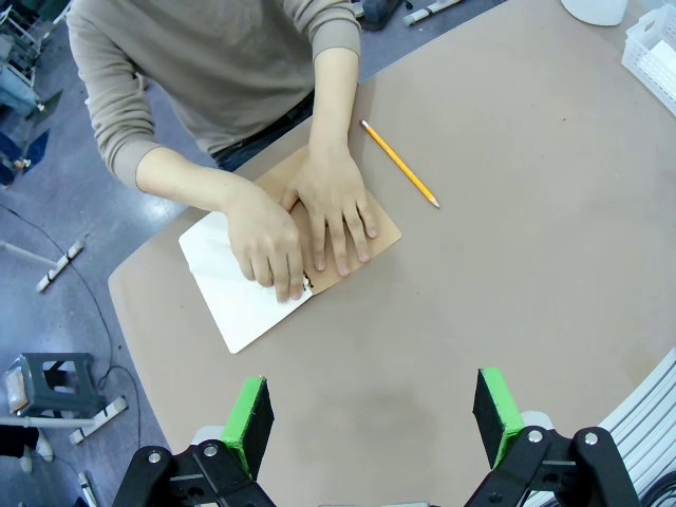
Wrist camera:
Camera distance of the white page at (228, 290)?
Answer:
approximately 1.7 feet
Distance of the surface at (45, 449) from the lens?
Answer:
approximately 5.1 feet
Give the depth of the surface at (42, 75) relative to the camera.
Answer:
approximately 9.1 feet
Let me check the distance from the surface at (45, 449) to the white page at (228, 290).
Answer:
approximately 7.0 feet
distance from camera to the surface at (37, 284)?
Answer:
approximately 6.2 feet
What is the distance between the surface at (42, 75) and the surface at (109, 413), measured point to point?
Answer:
approximately 11.7 feet
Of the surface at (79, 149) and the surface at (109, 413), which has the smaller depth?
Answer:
the surface at (109, 413)
